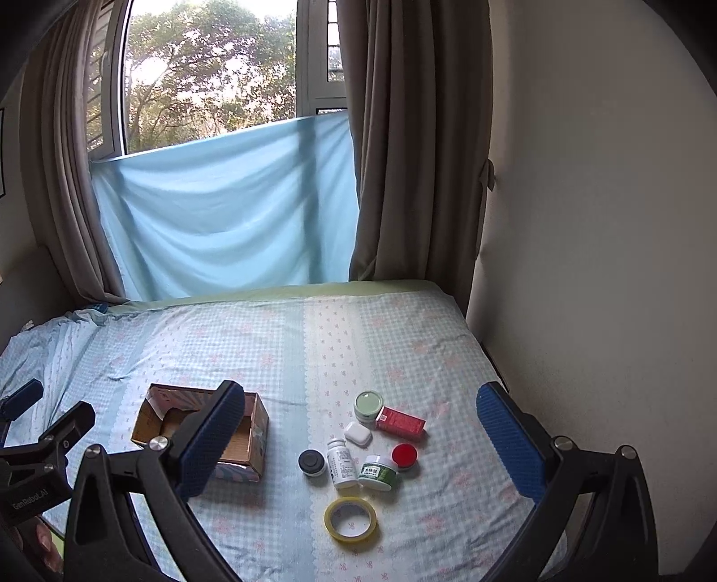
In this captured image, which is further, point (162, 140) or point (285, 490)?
point (162, 140)

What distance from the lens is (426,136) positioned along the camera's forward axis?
29.28 inches

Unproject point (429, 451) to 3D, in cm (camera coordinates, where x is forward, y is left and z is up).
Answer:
(53.1, -15.6, -31.9)

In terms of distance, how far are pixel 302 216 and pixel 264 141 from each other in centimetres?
35.8

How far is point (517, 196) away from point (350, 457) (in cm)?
86.3

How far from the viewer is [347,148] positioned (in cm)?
93.7

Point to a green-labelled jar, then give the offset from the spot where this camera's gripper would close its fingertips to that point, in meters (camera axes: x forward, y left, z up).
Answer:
(379,471), offset (0.323, -0.038, -0.276)

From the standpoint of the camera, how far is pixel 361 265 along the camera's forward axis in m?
1.071

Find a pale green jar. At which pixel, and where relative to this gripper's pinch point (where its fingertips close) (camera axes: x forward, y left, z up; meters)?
[369, 404], offset (0.472, -0.022, -0.188)

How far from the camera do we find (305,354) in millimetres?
766

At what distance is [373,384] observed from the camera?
0.685 metres

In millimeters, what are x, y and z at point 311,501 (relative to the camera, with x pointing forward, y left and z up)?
(449, 96, -395)

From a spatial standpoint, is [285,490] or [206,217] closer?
[285,490]

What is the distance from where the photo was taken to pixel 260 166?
929 mm

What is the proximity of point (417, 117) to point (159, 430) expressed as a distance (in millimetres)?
1169

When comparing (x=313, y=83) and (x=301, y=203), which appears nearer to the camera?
(x=313, y=83)

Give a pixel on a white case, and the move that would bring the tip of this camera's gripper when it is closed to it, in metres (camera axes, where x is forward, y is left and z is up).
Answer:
(357, 432), offset (0.437, 0.003, -0.244)

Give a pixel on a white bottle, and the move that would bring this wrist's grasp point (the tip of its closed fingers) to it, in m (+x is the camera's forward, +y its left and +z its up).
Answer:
[342, 462], offset (0.353, 0.034, -0.274)

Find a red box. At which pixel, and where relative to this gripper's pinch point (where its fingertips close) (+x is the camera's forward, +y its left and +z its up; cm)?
(400, 422), offset (43.1, -9.0, -21.7)

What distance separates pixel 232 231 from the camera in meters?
1.069

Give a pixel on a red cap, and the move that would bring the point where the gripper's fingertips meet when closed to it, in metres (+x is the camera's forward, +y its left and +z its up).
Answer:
[404,455], offset (0.371, -0.094, -0.269)

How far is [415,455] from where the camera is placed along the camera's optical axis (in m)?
0.496

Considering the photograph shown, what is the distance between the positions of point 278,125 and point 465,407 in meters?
1.121
